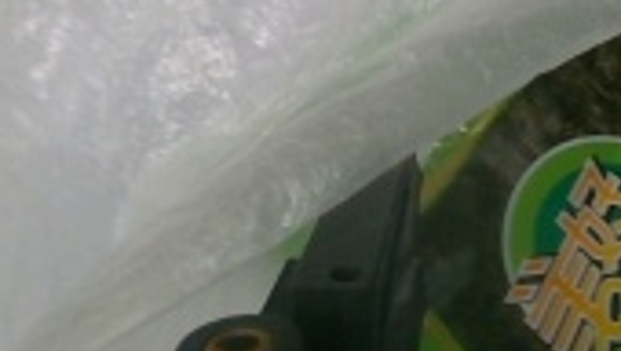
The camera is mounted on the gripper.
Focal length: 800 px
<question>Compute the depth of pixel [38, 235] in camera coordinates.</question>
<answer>Pixel [38, 235] sits about 13.5 centimeters away.</answer>
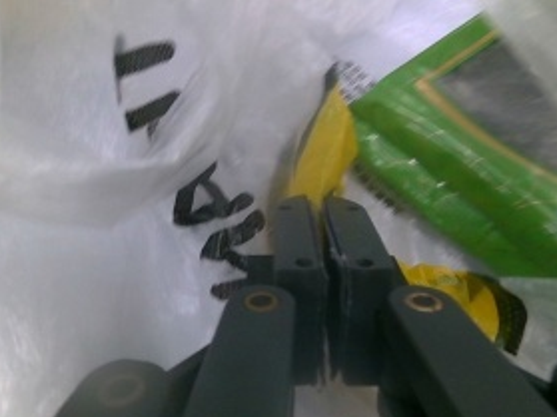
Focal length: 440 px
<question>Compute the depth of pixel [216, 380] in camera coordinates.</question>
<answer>Pixel [216, 380] sits about 5.4 centimeters away.</answer>
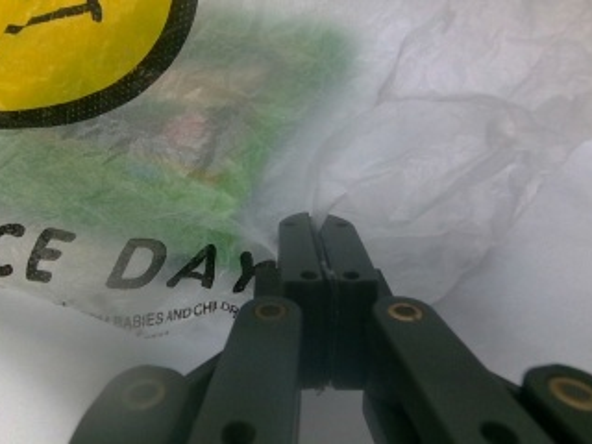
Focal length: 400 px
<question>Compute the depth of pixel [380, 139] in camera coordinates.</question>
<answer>Pixel [380, 139] sits about 13.4 centimeters away.</answer>
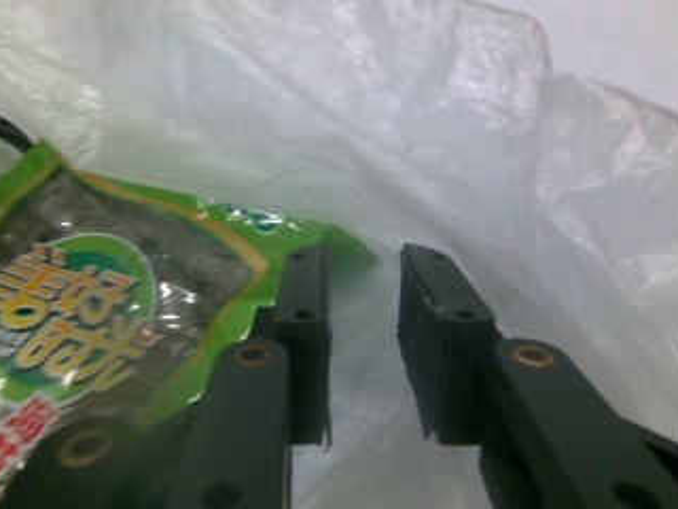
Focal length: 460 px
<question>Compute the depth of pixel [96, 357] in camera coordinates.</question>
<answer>Pixel [96, 357] sits about 11.9 centimeters away.</answer>
